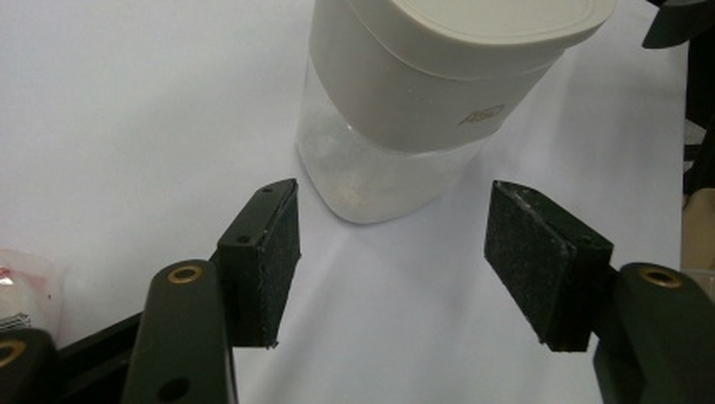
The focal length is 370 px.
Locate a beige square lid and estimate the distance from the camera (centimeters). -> (x=491, y=21), 11.4 centimetres
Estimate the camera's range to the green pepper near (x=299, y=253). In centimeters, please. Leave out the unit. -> green pepper not found
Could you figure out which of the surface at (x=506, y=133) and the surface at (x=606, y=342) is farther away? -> surface at (x=506, y=133)
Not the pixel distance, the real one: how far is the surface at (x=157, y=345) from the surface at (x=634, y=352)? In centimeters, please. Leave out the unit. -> 7.8
